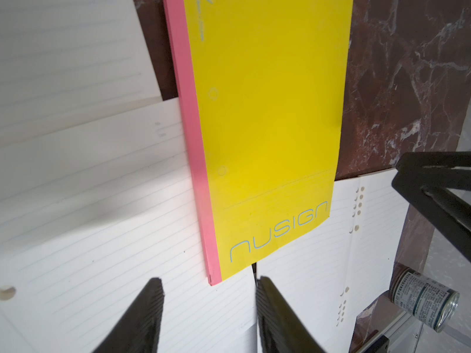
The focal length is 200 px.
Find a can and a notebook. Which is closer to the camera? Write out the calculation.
Can: pixel (424, 299), depth ≈ 34.1 cm
Notebook: pixel (265, 122), depth ≈ 14.6 cm
Comparison: 14.6 < 34.1
Closer: notebook
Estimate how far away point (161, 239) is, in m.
0.137
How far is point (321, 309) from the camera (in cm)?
26.0
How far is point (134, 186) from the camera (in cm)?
12.2
